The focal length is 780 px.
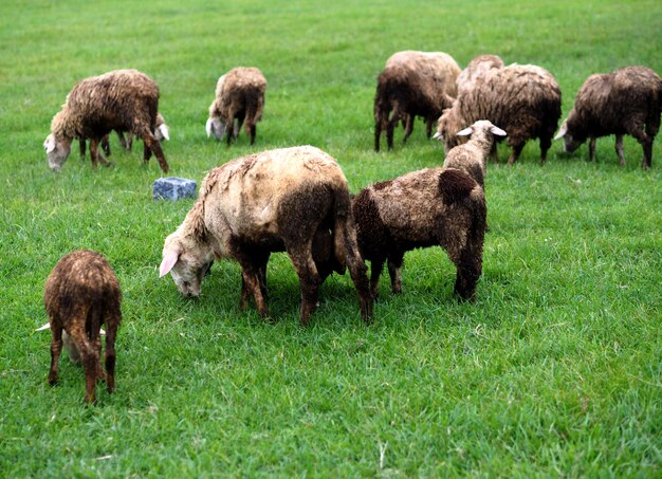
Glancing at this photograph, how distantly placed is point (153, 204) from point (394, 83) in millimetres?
5100

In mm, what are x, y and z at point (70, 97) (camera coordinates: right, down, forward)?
(-3955, -2150, 11781)

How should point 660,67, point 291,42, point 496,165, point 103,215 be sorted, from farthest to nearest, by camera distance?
point 291,42
point 660,67
point 496,165
point 103,215

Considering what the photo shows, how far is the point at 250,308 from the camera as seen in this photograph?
23.1 feet

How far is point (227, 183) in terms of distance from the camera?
668cm

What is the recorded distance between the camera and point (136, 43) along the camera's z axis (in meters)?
23.1

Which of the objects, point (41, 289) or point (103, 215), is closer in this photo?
point (41, 289)

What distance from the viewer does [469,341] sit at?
5.94 metres

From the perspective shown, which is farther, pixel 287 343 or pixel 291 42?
pixel 291 42

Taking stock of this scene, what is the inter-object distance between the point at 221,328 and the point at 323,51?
1623 cm

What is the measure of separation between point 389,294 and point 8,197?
5.83 m

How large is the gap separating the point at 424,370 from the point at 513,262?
236 cm

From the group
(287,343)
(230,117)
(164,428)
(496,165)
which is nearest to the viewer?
(164,428)

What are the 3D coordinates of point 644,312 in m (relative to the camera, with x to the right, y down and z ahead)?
(2.47, 0.58, 6.12)

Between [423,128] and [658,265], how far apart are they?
850cm

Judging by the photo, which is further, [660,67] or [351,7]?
[351,7]

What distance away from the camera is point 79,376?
577cm

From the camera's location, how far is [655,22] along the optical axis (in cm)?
2253

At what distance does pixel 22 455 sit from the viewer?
478 centimetres

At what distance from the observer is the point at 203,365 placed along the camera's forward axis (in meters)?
5.84

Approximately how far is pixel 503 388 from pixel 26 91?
16.0 meters

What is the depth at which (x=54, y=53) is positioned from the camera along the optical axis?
22.2 m

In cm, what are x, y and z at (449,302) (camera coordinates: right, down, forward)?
(103, 55, 671)
